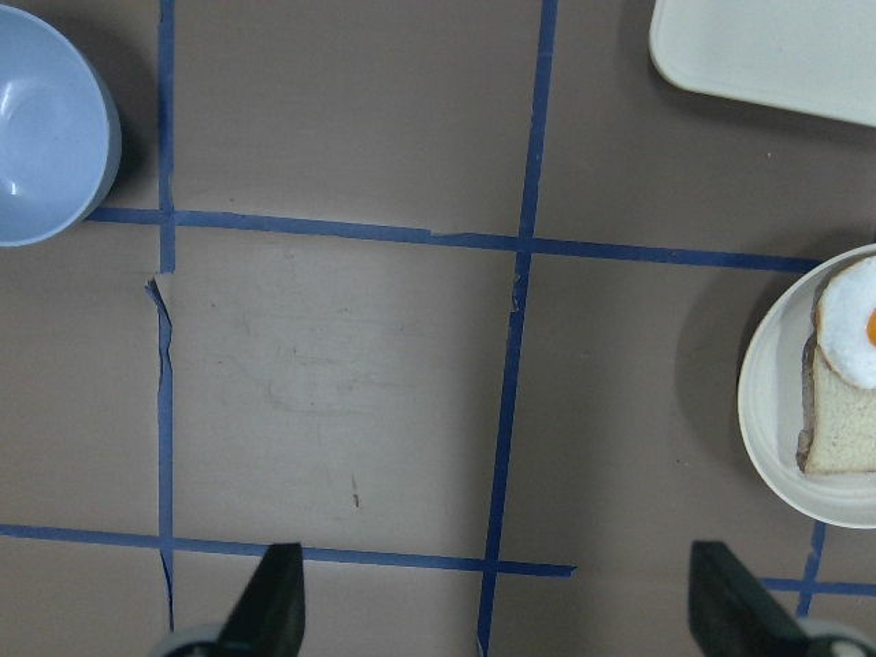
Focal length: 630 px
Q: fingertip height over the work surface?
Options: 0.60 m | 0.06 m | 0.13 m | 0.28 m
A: 0.28 m
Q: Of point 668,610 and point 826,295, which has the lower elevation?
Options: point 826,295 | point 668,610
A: point 668,610
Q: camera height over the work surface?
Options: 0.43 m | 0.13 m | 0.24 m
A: 0.43 m
